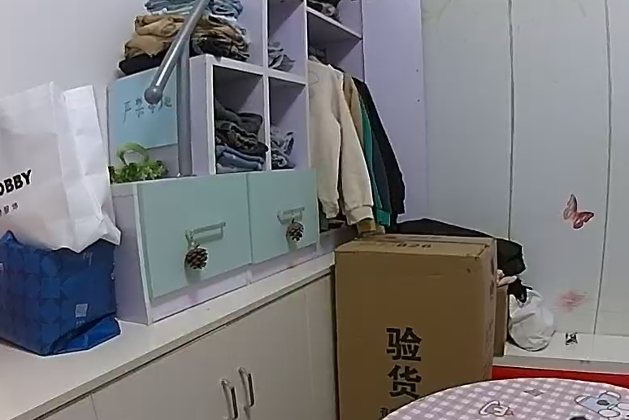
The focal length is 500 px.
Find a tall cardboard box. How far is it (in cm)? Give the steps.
Location: (414, 299)
Edges: (337, 347), (493, 343)
Span in pixels = √((493 − 337)² + (347 − 343)²) = 156 px
True span ≈ 47.5 cm
Depth = focal length × true span / span in pixels = 500 × 47.5 / 156 = 152.2 cm
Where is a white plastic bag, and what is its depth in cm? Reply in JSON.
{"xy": [40, 148], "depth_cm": 77.1}
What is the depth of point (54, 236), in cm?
78.6
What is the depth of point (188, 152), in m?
1.10
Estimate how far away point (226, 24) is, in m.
1.18
